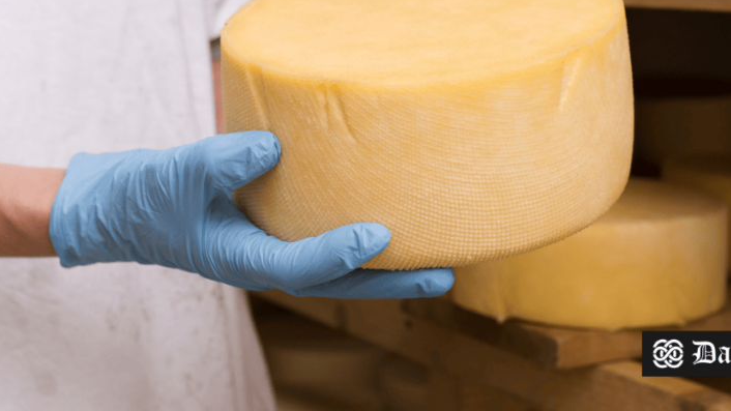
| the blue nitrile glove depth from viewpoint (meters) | 0.759 |
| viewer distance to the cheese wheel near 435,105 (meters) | 0.664 |
